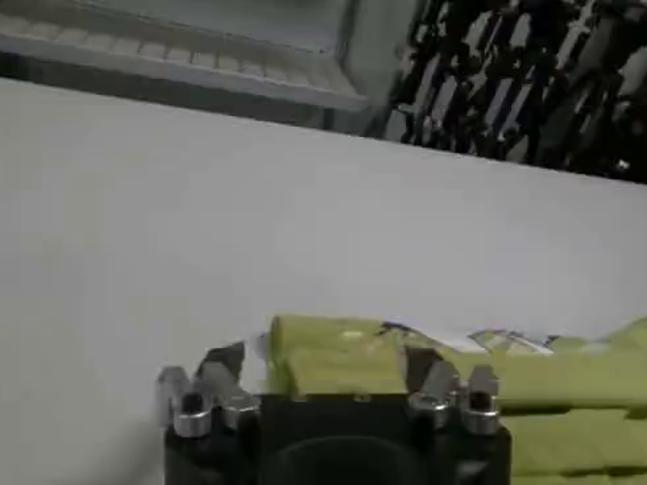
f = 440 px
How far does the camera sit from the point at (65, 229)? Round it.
Estimated at 31 cm.
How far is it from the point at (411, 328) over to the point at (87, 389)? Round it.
21 cm or so.
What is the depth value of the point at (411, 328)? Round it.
I'd estimate 32 cm.
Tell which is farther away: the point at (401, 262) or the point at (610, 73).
That's the point at (610, 73).
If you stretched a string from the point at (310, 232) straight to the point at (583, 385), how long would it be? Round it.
Roughly 24 cm.
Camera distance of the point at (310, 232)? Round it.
40 cm, roughly.
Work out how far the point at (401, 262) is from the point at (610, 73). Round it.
I'd say 134 cm.
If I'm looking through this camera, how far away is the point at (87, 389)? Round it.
Roughly 22 cm.
